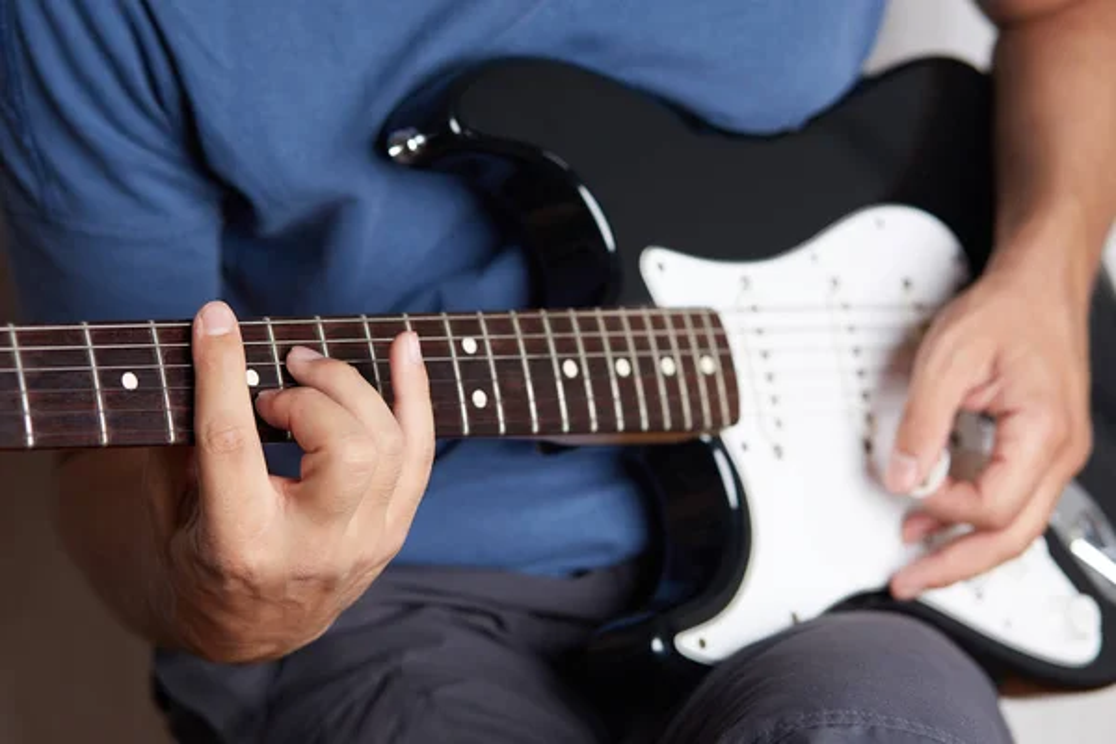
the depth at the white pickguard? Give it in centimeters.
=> Approx. 89.9 cm
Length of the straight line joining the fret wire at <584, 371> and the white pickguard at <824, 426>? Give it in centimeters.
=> Approx. 14.2 cm
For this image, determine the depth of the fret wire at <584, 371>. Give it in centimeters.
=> Approx. 81.1 cm
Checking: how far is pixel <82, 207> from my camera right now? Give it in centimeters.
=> Approx. 84.8 cm
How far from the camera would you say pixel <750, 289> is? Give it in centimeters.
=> Approx. 89.5 cm
